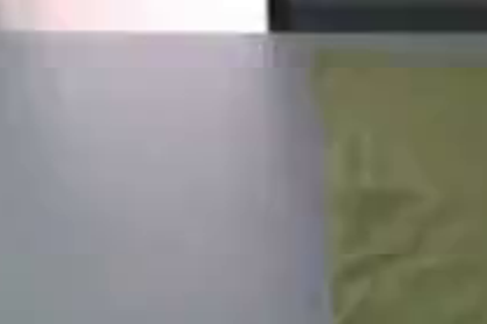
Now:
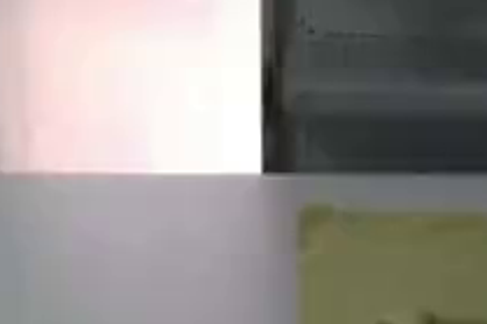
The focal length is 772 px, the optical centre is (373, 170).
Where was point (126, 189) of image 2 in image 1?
[159, 42]
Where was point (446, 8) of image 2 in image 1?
out of view
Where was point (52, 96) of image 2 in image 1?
out of view
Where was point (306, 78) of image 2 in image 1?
out of view
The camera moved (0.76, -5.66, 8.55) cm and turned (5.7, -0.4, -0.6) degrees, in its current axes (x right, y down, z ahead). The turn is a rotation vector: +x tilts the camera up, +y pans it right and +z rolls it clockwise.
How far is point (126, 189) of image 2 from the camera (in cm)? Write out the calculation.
Same point in image 1: (159, 42)
Lens distortion: small
Without the rotation = (159, 42) rotated by (-5.7, 0.4, 0.6) degrees = (168, 118)
Disparity in y = 118 − 189 = -71 px
Pixels from centre = 118 − 170 = -52 px
Depth = (focal length × move down − pixels from centre × move ahead) / disparity = (772 × (-5.66) − (-52) × 8.55) / (-71) = (-4369.52 − (-444.6)) / (-71) = -3924.92 / (-71) = 55.3 cm
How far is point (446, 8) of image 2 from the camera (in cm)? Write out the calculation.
Same point in image 1: out of view, so can't triangulate
Estimated depth ≈ 146.2 cm
